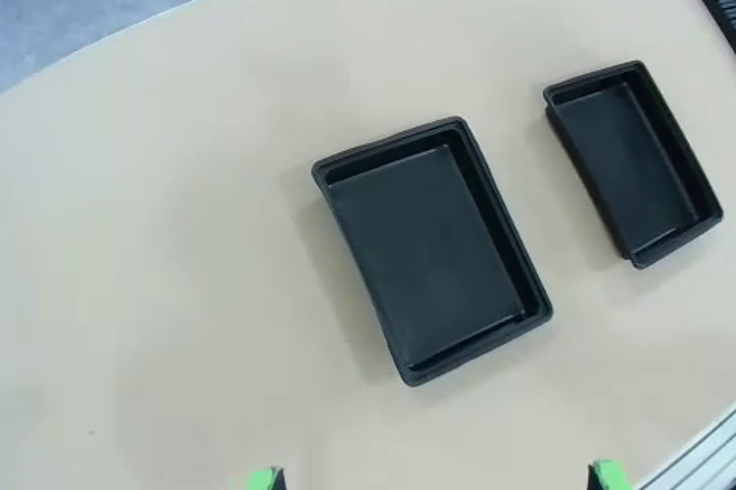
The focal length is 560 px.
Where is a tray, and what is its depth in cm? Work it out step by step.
Position in the image: (453, 282)
Edges: (388, 139), (481, 354)
Size in pixels = sqrt((481 - 388)**2 + (354 - 139)**2) = 234 px
Real size ~ 19.0 cm
Depth = focal length * real size / size in pixels = 560 * 19.0 / 234 = 45.5 cm
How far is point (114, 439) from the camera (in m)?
0.381
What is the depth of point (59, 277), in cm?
38.1
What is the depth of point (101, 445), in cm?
37.7
